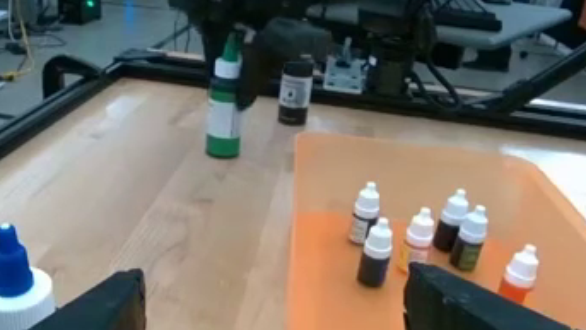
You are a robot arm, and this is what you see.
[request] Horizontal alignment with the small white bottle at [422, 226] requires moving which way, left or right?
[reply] right
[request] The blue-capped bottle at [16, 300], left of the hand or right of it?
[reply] left
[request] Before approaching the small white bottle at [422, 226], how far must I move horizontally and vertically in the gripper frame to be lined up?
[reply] right 5.1 inches; down 4.0 inches
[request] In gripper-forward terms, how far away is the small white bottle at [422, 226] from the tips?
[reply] 9.9 inches
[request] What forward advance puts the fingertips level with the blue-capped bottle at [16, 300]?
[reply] 2.8 inches
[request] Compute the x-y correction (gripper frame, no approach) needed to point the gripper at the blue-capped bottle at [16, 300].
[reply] left 3.2 inches; down 1.9 inches
